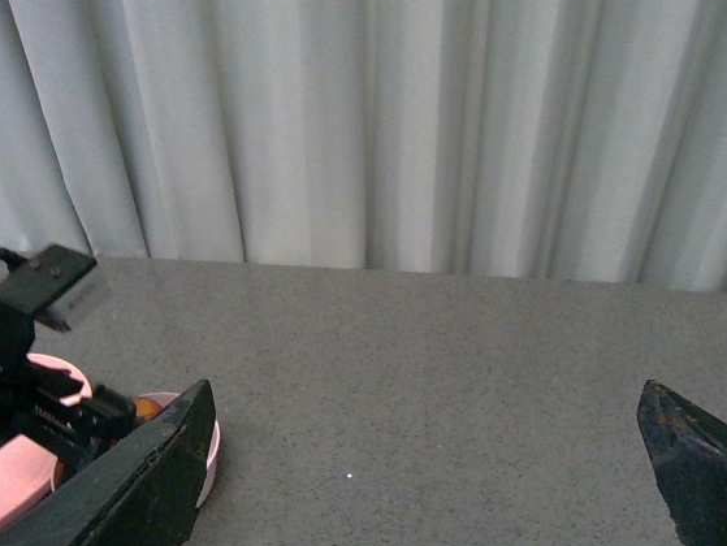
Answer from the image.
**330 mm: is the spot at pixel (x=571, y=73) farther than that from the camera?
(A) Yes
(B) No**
A

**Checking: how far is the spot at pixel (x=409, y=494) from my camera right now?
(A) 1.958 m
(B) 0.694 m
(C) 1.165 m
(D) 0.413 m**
D

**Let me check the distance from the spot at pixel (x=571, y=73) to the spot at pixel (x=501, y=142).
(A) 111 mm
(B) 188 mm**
A

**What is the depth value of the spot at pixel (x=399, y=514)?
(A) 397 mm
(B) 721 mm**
A

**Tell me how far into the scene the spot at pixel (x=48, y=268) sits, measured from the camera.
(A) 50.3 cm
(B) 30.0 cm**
B

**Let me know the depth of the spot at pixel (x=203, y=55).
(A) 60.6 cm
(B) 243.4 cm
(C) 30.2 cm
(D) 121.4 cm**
A

